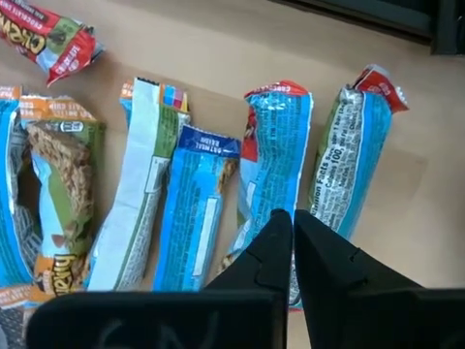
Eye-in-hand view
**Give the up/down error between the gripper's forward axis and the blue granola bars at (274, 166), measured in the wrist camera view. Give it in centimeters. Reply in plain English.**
That's 0.6 cm up, gripper frame.

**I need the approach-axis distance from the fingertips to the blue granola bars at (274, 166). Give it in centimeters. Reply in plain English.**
Roughly 4.6 cm.

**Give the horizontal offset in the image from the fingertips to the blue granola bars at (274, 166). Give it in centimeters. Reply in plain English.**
Just about 0.7 cm to the left.

